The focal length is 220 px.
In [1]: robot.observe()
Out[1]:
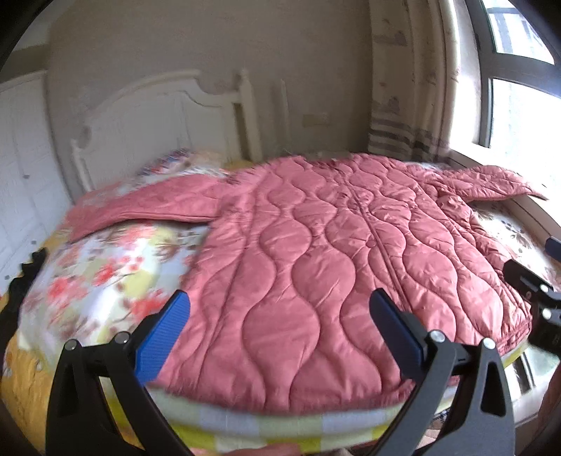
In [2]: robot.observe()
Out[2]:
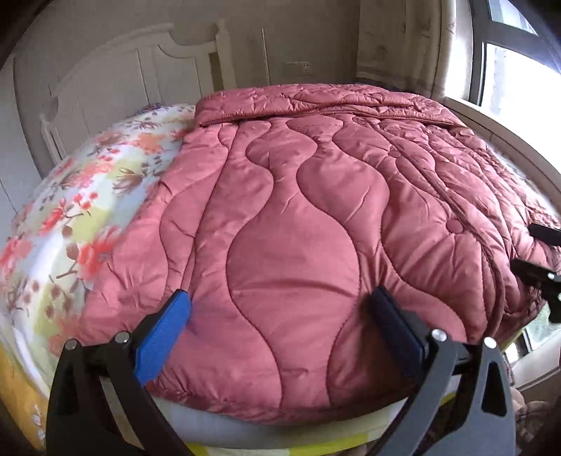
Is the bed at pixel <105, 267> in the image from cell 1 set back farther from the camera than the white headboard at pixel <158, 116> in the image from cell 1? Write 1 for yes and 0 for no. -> 0
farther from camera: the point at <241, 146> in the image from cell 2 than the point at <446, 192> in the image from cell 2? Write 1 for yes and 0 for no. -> 1
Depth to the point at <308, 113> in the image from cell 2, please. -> Roughly 29.2 cm from the viewpoint.
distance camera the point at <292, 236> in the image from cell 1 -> 30.9 cm, roughly.
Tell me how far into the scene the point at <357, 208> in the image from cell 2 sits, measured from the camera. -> Maybe 13.4 cm.
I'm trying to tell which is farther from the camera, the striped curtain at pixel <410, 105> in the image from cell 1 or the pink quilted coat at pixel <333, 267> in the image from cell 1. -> The striped curtain sits farther back.
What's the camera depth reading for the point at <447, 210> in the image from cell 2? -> Depth: 12.6 cm.
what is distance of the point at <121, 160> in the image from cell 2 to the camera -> Close to 25.6 cm.
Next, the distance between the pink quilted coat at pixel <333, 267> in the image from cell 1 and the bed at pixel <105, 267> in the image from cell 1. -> Straight line: 35.7 cm.
